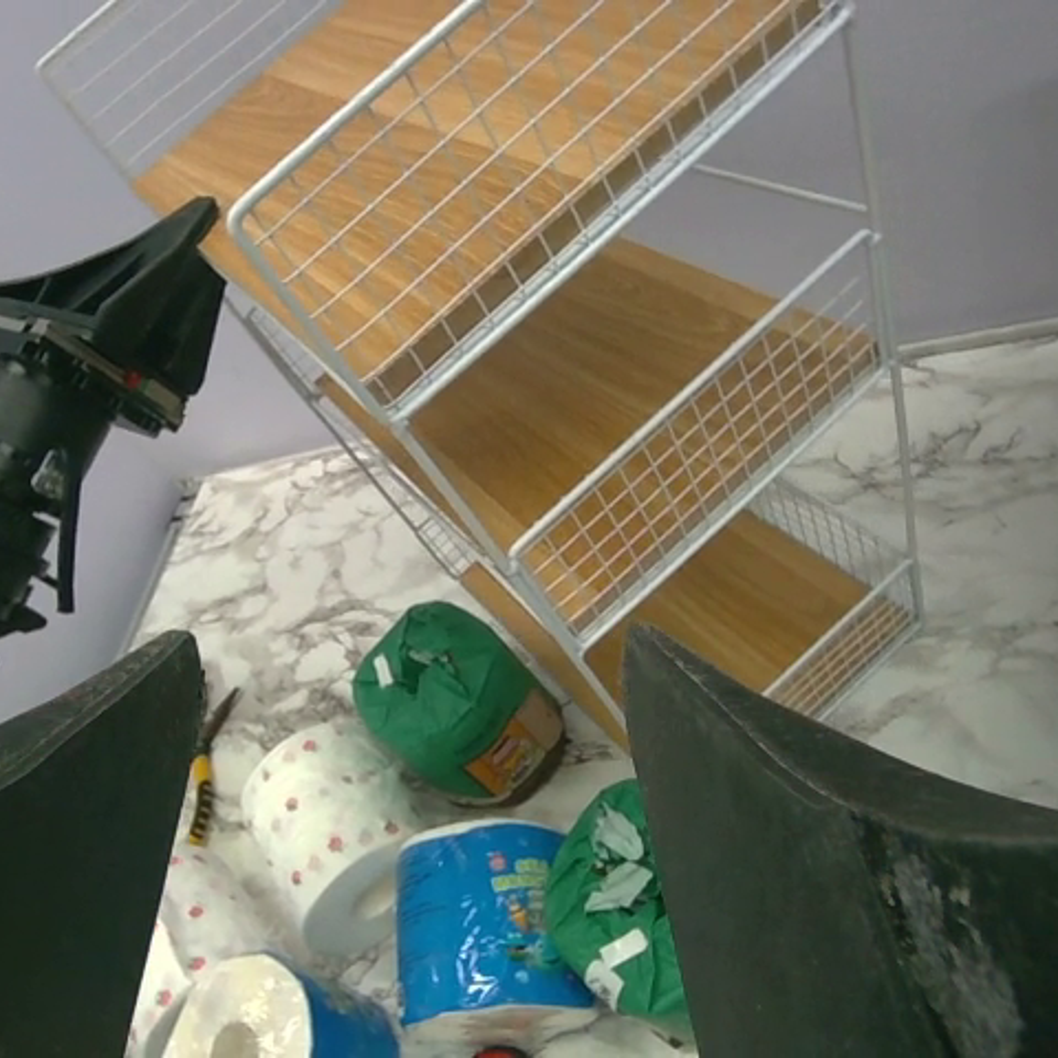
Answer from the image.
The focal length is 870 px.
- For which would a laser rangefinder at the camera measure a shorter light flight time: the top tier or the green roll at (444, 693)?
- the top tier
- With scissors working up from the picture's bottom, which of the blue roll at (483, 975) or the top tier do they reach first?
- the blue roll
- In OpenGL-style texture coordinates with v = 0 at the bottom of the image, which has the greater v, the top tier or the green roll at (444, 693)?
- the top tier
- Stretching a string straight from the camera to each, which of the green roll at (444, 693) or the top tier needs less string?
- the top tier
